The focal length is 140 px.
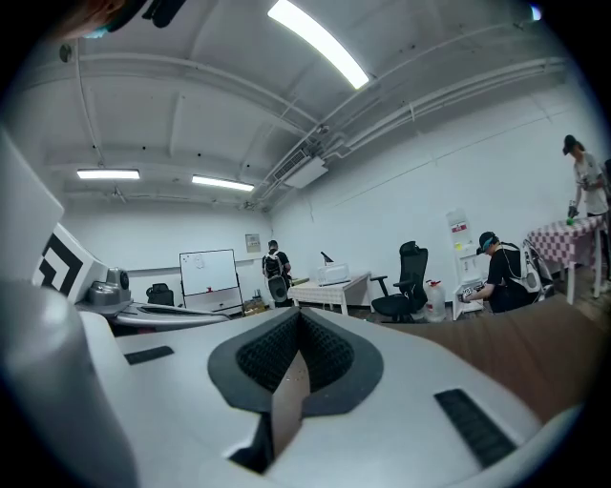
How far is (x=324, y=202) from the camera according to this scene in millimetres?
3087

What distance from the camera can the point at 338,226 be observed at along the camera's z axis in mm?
2832

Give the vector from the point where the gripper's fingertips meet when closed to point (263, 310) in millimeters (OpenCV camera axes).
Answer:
(-1015, 1807, 3316)

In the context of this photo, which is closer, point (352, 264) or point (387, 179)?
point (387, 179)

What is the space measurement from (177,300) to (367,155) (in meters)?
4.92

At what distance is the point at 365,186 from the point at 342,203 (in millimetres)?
557

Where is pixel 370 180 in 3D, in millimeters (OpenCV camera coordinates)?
(1210, -1029, 2314)

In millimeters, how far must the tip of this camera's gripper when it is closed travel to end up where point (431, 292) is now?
2100

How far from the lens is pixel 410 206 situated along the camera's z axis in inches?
73.10

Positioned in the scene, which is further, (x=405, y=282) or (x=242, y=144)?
(x=242, y=144)

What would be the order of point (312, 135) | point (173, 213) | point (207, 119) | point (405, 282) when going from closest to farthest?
point (405, 282), point (207, 119), point (312, 135), point (173, 213)

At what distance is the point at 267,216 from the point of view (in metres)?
4.63

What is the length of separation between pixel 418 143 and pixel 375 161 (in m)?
0.79

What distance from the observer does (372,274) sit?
231.5 cm

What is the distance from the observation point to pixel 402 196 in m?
1.94

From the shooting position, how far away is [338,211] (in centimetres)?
282.0

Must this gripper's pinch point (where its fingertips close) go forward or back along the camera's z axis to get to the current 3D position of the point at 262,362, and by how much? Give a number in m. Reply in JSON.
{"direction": "back", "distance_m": 0.047}

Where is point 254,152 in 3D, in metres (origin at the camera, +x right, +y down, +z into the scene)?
(-0.976, -1.737, 2.591)

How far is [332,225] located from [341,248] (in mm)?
510

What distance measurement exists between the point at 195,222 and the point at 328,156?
11.102ft

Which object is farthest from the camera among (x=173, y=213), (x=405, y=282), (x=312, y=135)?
(x=173, y=213)

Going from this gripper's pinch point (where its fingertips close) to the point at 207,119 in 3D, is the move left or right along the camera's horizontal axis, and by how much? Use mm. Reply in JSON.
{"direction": "left", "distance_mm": 1462}

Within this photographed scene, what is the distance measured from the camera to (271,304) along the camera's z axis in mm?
3699

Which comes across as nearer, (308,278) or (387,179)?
(387,179)

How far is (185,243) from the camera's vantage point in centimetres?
283.7

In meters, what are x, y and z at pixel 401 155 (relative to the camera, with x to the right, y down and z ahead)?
(1.612, -1.351, 1.887)

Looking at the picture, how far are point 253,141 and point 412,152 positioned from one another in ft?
9.04
